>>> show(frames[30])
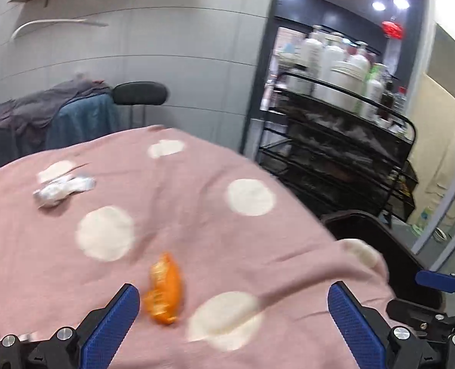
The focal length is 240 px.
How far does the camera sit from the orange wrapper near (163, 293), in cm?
Around 20.3 centimetres
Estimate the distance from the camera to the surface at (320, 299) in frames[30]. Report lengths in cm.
Around 18.0 centimetres
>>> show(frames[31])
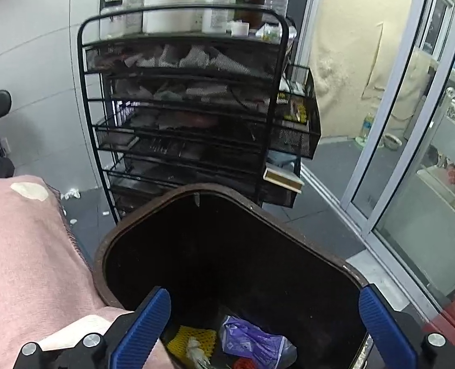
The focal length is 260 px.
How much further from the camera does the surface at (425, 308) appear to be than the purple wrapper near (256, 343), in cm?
Around 36.0 centimetres
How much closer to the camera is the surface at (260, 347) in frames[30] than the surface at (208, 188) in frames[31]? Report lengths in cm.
20.4 centimetres
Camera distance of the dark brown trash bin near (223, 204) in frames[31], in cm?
Around 34.9 centimetres
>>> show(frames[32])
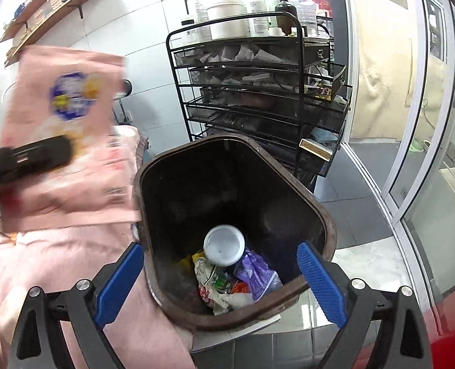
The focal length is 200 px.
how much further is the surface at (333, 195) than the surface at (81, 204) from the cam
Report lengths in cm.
Around 92.4 centimetres
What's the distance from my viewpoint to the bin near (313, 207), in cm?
Around 21.8 centimetres
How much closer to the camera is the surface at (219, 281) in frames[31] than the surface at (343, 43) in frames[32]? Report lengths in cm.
43.5 centimetres
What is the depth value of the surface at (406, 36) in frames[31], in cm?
Around 66.8 centimetres
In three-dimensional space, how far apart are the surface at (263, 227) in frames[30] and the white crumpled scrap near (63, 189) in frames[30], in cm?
Around 26.1 centimetres
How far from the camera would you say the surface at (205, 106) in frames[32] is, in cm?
Around 66.8 centimetres
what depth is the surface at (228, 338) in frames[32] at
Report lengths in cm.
Around 35.5 centimetres
